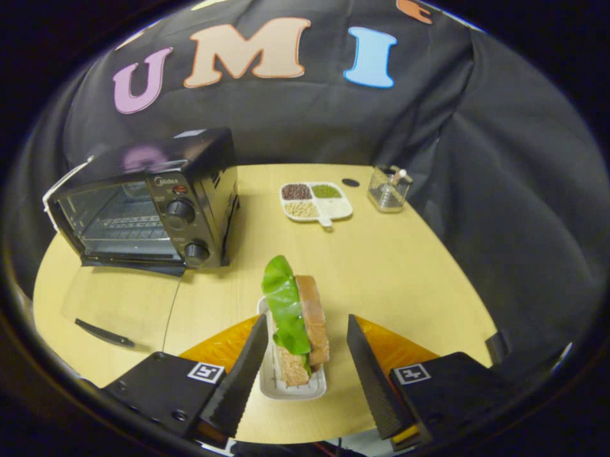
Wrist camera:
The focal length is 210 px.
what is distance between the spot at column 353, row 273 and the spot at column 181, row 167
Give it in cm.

Estimated: 29.7 centimetres.

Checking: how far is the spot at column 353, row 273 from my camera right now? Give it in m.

Close to 0.320 metres.

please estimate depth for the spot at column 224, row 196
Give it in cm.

Depth: 33.7 centimetres.

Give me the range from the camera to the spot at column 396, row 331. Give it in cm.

About 22.9 centimetres.

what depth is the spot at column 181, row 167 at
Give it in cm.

Maybe 19.1 centimetres.

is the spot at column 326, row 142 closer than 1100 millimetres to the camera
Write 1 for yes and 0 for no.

1

